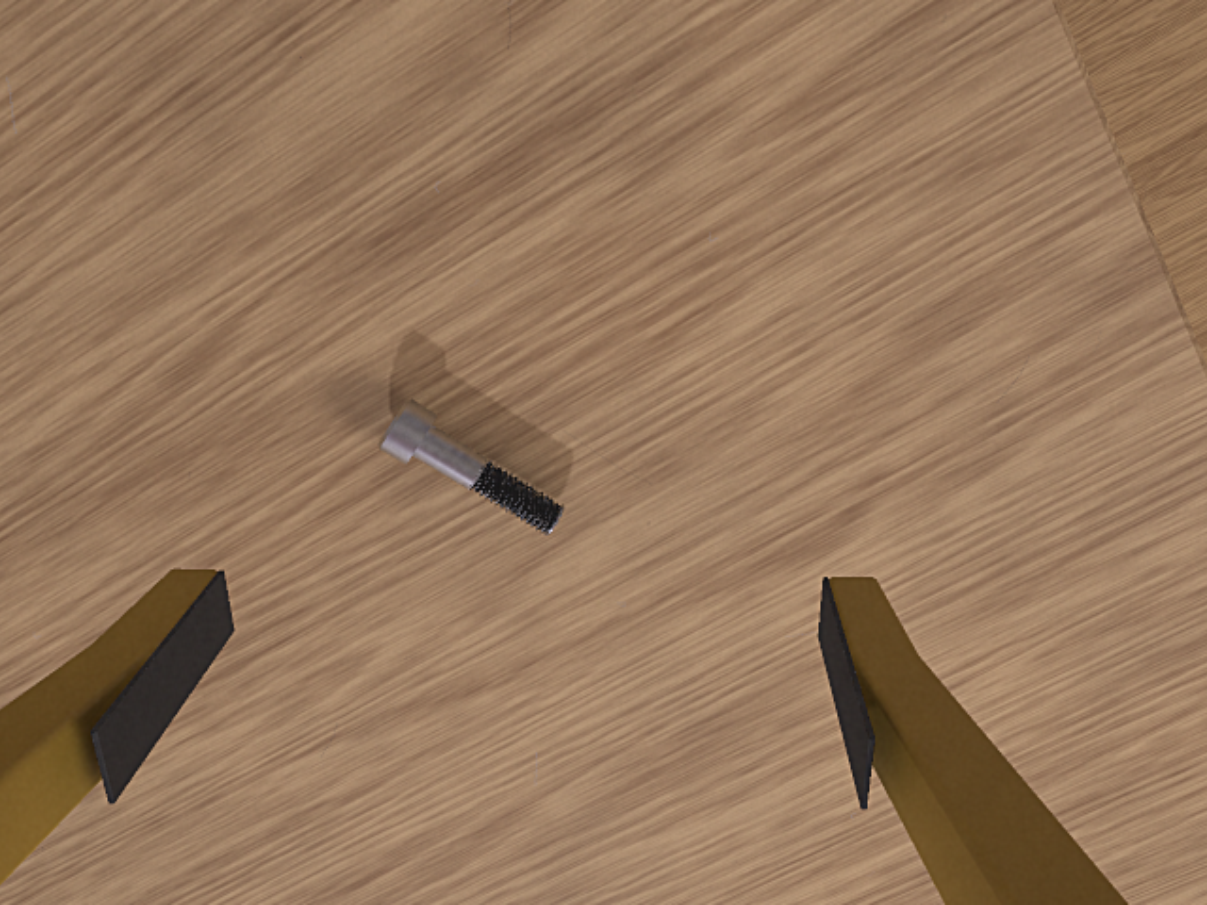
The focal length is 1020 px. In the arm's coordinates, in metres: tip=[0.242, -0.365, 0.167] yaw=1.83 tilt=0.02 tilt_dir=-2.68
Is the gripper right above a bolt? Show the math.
Bolt: pixel (466, 466)
Going straight down, the gripper lands at: (580, 385)
Offset right in the picture ≈ -0.029 m
Offset up in the picture ≈ -0.019 m
Picture right, in the arm's axes = (cos(yaw), sin(yaw)) = (cos(1.83), sin(1.83)) = (-0.256, 0.967)
Picture up, in the arm's axes = (-sin(yaw), cos(yaw)) = (-0.967, -0.256)
Move = offset right × picture right + offset up × picture up = -0.029 × (-0.256, 0.967) + (-0.019) × (-0.967, -0.256) = (0.026, -0.023) m
New position = tip + move = (0.242, -0.365) + (0.026, -0.023) = (0.268, -0.388) m
Distance to move = √(0.026² + (-0.023)²) = 0.035 m
Lined up (within 0.02 m)? 0.035 ≥ 0.02, so no
